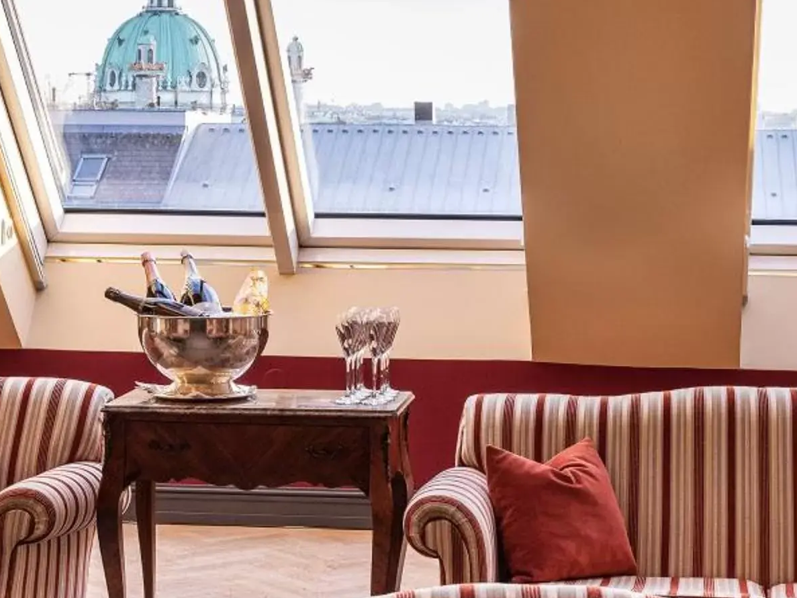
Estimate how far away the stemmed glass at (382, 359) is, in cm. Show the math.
Edges: (387, 307), (377, 398)
True size ≈ 24.9 cm
Size in pixels = sqrt((387 - 377)^2 + (398 - 307)^2) = 92 px
Focal length ≈ 1710 px
Depth = focal length * true size / size in pixels = 1710 * 24.9 / 92 = 462.8 cm
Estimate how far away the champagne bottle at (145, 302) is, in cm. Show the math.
Edges: (104, 292), (196, 312)
True size ≈ 25.1 cm
Size in pixels = sqrt((196 - 104)^2 + (312 - 292)^2) = 94 px
Depth = focal length * true size / size in pixels = 1710 * 25.1 / 94 = 456.6 cm
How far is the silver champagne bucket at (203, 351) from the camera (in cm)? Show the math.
Edges: (138, 339), (268, 334)
True size ≈ 34.7 cm
Size in pixels = sqrt((268 - 138)^2 + (339 - 334)^2) = 130 px
Depth = focal length * true size / size in pixels = 1710 * 34.7 / 130 = 456.4 cm
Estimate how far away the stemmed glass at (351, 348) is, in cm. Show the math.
Edges: (349, 308), (360, 398)
True size ≈ 24.3 cm
Size in pixels = sqrt((360 - 349)^2 + (398 - 308)^2) = 91 px
Depth = focal length * true size / size in pixels = 1710 * 24.3 / 91 = 456.6 cm
